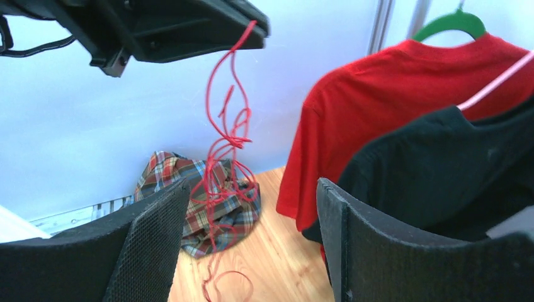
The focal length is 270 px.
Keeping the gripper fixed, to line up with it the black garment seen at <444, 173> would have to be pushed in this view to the left.
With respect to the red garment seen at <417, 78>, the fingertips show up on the left side of the frame.
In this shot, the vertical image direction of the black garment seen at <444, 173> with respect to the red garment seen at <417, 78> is down.
